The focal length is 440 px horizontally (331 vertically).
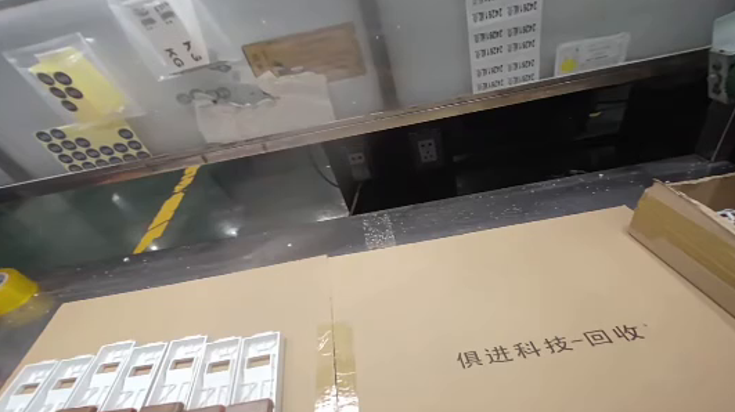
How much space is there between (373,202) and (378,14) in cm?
56.2

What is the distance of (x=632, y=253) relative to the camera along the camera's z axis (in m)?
0.54

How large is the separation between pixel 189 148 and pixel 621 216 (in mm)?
630

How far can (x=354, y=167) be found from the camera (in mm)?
1026

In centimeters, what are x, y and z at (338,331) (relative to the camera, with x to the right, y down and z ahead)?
(-3.5, 20.0, 50.1)

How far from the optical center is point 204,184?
2572 millimetres

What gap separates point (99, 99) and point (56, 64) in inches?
2.30

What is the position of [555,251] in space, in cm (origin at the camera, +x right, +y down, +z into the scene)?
(24.3, 7.9, 56.4)

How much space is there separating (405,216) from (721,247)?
0.42 meters

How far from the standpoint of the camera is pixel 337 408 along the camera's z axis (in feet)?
1.30

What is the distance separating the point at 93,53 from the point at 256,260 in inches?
15.63

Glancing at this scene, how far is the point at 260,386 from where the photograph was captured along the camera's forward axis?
0.44 meters

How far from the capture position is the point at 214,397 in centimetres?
43.7

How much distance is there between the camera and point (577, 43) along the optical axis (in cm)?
63.5

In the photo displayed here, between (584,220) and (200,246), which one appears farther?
(200,246)

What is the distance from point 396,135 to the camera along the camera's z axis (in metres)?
1.00

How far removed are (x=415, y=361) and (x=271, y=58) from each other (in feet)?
1.75

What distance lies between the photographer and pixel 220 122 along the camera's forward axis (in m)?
0.66

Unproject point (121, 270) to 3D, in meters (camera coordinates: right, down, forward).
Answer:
(-0.442, 0.154, 0.779)
